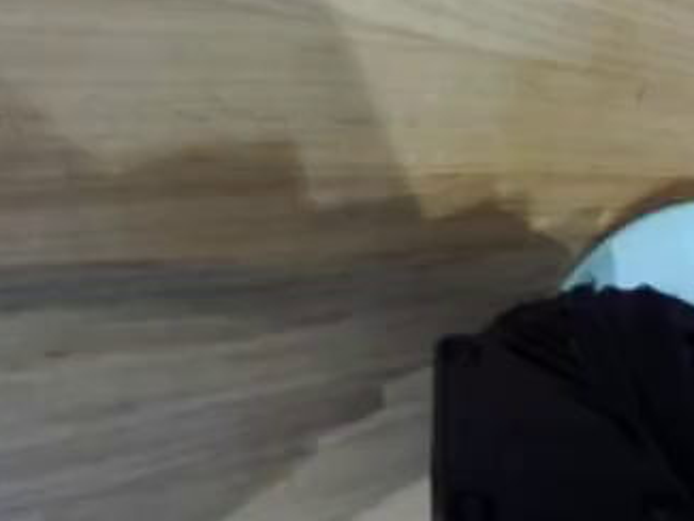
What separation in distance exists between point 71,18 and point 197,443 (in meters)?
0.083

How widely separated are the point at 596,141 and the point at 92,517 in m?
0.141

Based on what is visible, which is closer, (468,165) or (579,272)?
(468,165)

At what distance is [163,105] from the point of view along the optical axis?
132 millimetres

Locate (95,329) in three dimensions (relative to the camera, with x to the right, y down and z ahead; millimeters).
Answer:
(-44, 12, 140)

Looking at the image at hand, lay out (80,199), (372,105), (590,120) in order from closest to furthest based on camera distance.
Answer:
(80,199), (372,105), (590,120)

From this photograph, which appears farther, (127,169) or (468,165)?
(468,165)

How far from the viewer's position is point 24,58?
0.392 feet

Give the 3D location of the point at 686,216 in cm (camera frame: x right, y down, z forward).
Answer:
(9.0, -1.2, 19.9)

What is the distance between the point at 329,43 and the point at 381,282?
53mm

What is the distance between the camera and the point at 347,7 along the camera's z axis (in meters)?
0.143

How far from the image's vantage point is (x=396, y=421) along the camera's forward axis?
0.614ft

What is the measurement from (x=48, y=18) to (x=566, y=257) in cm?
13.3

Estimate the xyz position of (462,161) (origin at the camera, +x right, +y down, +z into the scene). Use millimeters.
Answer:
(26, -22, 170)

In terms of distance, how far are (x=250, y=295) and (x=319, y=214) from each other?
21 millimetres

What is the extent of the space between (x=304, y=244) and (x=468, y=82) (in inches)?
1.95

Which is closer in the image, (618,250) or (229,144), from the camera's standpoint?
(229,144)

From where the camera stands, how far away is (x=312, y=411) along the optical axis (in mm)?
172

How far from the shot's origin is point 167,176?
13.7 centimetres

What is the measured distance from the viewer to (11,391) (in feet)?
0.447

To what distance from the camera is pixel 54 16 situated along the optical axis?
120 millimetres

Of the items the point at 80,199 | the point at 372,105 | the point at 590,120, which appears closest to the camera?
the point at 80,199

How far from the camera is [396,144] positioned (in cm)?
15.9
